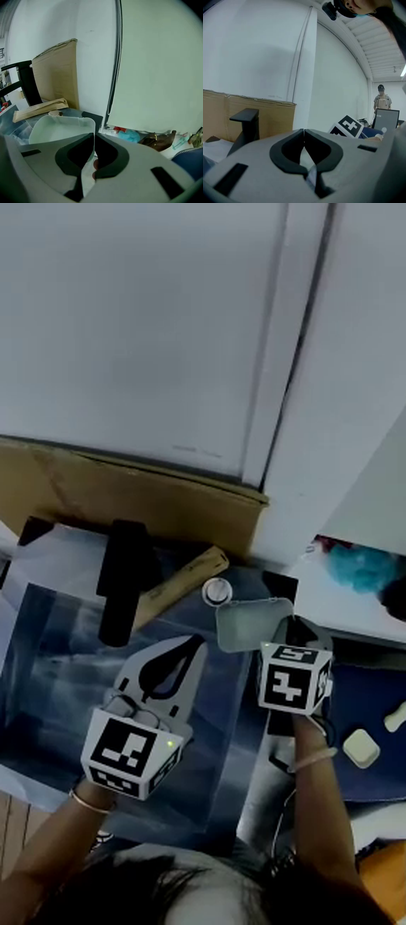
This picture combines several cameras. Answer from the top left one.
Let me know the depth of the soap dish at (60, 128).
4.9 inches
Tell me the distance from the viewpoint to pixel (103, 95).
6.6 inches
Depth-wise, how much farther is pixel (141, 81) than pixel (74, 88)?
5.3 inches
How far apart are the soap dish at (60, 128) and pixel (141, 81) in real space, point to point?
16.5 inches
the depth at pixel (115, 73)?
11.8 inches
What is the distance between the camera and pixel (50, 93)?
8.0 inches
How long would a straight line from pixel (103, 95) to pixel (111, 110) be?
10.6 inches
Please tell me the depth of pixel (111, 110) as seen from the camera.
16.3 inches
